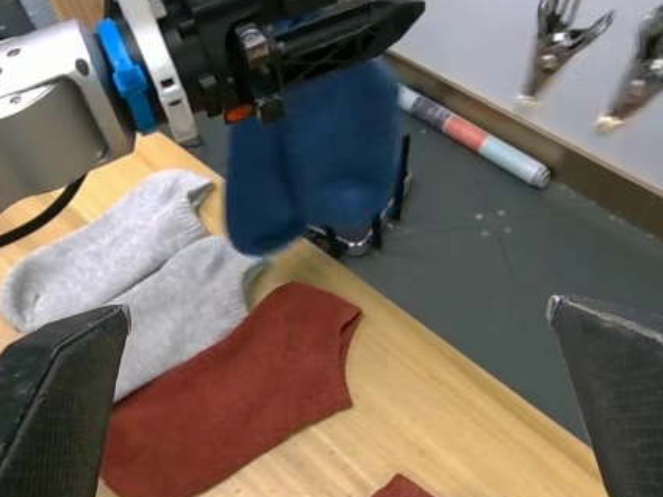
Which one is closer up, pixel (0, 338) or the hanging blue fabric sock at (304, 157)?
The hanging blue fabric sock at (304, 157)
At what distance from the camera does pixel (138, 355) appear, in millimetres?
395 mm
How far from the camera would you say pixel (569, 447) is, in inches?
13.7 in
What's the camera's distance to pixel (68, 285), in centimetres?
43.8 cm
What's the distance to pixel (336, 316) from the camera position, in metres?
0.402 m
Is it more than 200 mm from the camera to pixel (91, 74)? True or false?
True
